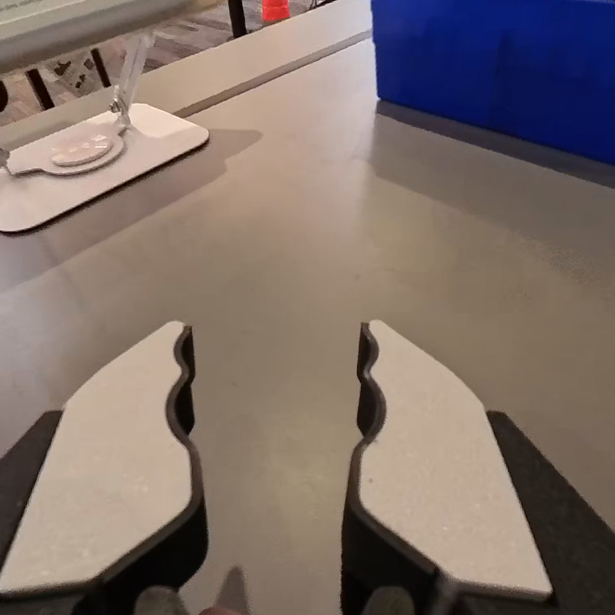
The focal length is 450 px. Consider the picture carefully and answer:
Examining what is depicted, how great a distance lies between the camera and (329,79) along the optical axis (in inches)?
22.39

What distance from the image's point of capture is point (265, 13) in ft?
5.789

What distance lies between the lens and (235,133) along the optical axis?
0.482 metres

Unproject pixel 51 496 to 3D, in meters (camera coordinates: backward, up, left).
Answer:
(-0.067, -0.031, 0.042)

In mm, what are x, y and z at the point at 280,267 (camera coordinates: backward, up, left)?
(-318, 25, 21)

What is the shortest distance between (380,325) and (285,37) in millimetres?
703

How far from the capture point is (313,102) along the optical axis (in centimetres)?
52.1

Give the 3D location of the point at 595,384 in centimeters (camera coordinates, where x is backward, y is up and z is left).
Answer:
(-23.3, -4.1, -14.5)

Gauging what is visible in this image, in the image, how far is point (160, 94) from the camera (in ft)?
1.913

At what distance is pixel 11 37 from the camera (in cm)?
29.4

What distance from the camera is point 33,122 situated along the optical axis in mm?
549

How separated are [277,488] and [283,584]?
0.136ft

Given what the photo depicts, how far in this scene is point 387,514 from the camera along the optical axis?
6.8cm

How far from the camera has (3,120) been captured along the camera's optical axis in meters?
2.605
